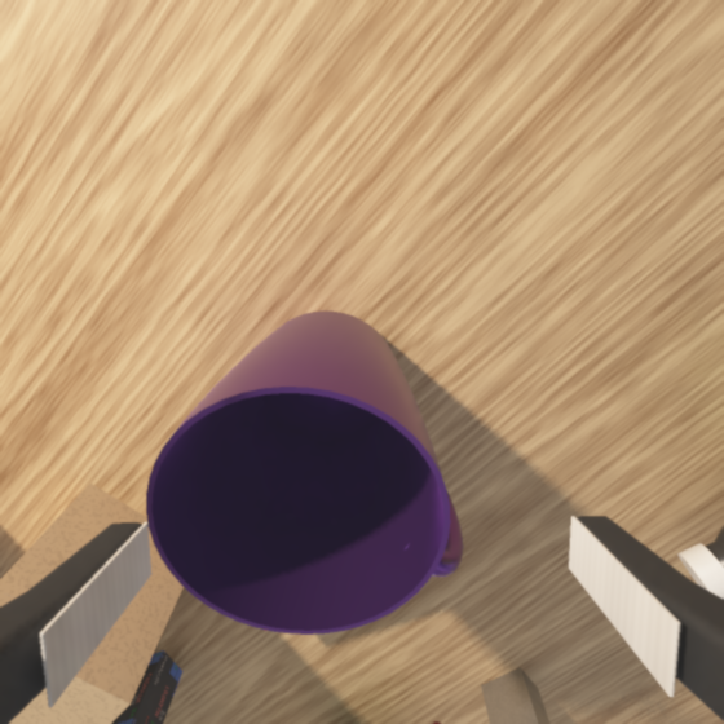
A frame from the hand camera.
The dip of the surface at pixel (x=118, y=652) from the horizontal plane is 90 degrees.
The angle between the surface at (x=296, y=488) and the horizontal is 85 degrees.
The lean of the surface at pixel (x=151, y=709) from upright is 0 degrees.
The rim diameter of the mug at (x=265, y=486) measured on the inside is 9.3 centimetres.
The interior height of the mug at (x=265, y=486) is 11.5 centimetres.
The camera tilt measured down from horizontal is 69 degrees.
